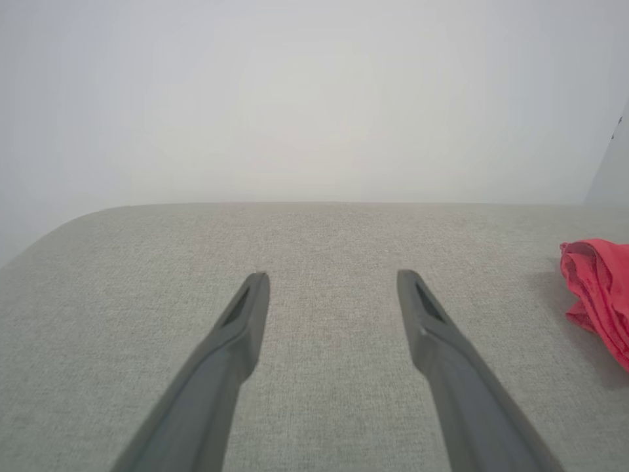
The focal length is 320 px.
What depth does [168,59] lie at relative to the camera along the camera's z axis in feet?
1.715

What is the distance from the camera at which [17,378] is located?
0.240 m

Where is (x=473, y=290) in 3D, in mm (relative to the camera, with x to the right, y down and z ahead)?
(147, 50, 287)

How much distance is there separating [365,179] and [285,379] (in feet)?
1.566

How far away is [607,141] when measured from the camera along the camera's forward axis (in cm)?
61.1

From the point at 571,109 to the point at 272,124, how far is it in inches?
22.82

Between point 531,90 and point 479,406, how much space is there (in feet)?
2.281

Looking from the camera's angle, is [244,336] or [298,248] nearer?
[244,336]

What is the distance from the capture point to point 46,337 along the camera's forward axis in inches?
10.72

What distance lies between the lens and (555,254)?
33.5 centimetres

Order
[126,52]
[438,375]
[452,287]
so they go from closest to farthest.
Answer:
[438,375] < [452,287] < [126,52]

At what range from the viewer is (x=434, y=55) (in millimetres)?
527

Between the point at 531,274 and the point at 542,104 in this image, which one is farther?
the point at 542,104

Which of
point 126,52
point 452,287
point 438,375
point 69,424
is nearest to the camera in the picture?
point 438,375

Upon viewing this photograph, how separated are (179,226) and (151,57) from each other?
303mm

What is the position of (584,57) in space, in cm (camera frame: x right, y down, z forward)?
(49.7, -33.0, 53.0)

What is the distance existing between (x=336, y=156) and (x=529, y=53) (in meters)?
0.391

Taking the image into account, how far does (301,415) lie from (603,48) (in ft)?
2.540

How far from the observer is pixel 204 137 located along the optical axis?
0.587m

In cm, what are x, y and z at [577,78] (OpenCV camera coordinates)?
(49.6, -29.8, 54.8)

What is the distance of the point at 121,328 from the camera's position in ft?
0.900

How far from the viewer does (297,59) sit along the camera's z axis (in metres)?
0.527
